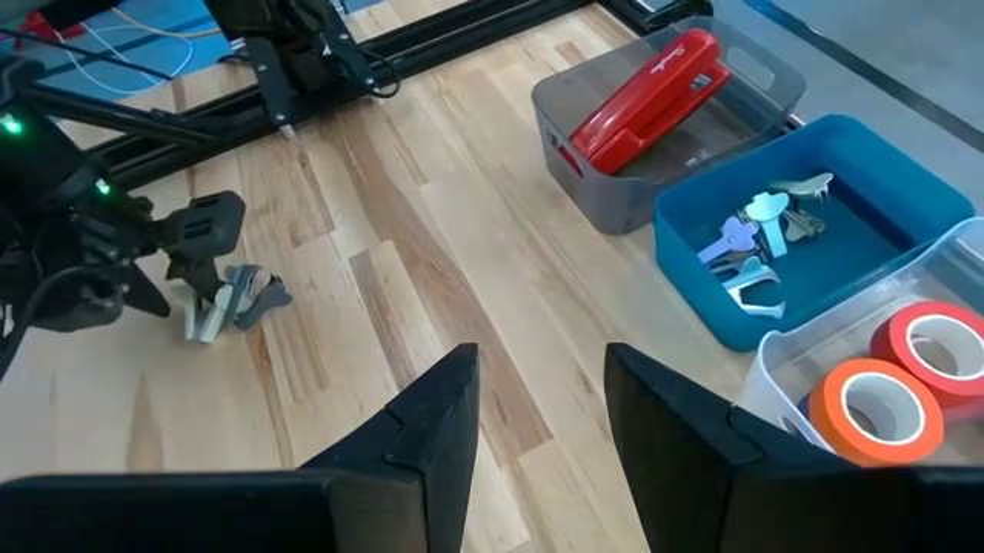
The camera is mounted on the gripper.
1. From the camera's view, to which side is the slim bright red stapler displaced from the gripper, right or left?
right
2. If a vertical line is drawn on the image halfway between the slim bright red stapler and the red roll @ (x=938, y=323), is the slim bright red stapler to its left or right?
left
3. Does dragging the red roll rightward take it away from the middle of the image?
yes
